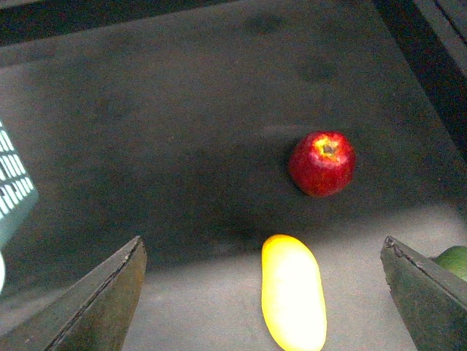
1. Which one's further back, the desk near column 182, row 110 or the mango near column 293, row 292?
The desk.
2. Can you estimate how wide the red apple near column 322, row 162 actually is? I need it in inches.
3.0 in.
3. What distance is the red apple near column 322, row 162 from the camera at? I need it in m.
0.305 m.
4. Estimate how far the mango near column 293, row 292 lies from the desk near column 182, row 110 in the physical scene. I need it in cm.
29.8 cm.
